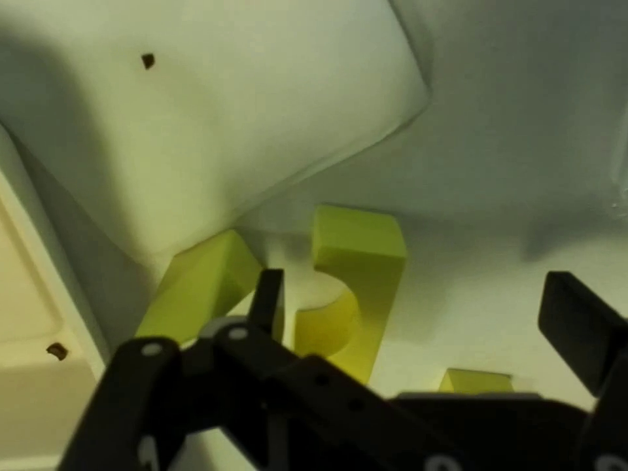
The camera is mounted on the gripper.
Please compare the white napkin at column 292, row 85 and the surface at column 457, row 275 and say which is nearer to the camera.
white napkin at column 292, row 85
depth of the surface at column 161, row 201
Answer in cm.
17
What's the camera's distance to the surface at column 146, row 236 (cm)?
18
